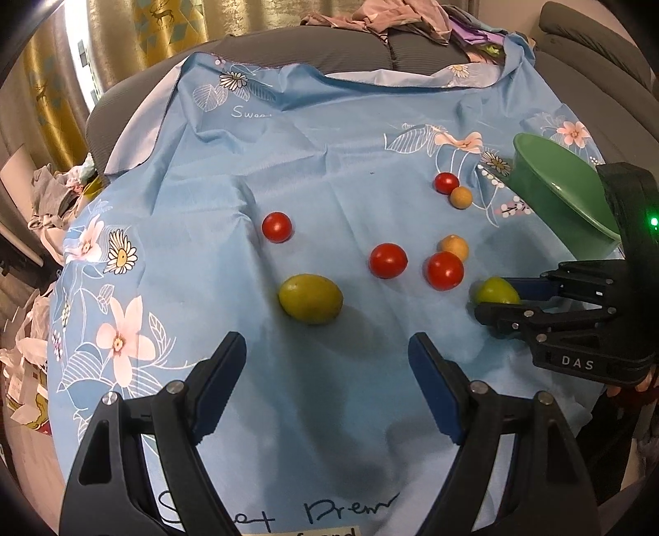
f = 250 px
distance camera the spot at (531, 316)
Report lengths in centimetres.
around 11.7 centimetres
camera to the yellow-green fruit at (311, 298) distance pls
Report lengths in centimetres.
around 16.5 centimetres
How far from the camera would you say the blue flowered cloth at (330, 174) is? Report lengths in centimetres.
around 28.2 centimetres
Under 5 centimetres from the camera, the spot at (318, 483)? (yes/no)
no
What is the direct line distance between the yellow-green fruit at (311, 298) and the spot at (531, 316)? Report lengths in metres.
around 0.144 metres
